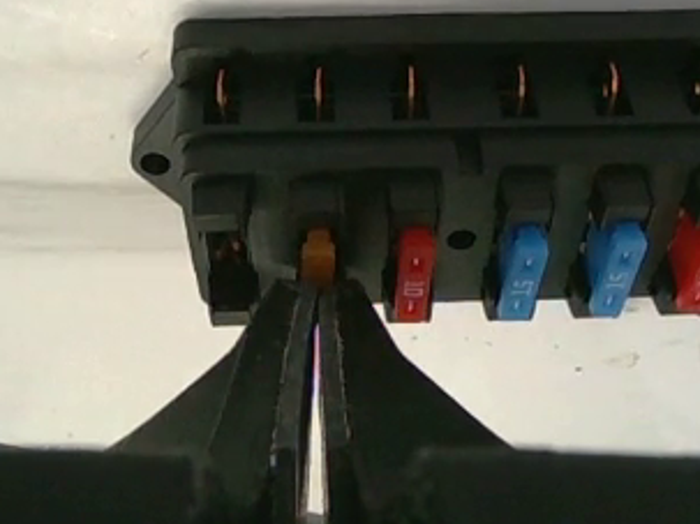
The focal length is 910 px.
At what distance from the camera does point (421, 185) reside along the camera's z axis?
0.14m

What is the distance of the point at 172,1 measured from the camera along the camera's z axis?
0.476 ft

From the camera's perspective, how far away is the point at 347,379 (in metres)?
0.10

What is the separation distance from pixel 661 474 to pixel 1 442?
249 millimetres

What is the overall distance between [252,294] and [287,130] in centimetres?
3.1

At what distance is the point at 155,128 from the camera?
0.510 ft

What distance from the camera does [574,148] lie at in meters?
0.14

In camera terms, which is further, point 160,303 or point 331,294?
point 160,303

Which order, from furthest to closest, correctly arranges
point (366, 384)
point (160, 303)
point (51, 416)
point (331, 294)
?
point (51, 416) > point (160, 303) > point (331, 294) > point (366, 384)

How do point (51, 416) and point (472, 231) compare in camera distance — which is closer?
point (472, 231)

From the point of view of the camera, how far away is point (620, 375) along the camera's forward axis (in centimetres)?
23.8

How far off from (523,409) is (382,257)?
0.12 metres

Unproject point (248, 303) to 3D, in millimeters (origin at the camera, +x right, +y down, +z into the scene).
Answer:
(-17, 7, 156)

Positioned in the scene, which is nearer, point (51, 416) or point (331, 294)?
point (331, 294)

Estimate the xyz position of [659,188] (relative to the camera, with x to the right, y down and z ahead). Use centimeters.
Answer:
(4.9, -1.2, 14.4)

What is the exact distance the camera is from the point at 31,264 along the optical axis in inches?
7.70

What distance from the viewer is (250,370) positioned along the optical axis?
0.330ft

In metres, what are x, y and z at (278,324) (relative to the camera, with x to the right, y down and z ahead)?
(-0.009, 0.008, 0.117)

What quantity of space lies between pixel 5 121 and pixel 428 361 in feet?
0.38

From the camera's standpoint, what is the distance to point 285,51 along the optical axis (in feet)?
0.47

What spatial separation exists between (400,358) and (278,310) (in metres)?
0.02

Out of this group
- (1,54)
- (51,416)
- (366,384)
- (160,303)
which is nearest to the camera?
(366,384)
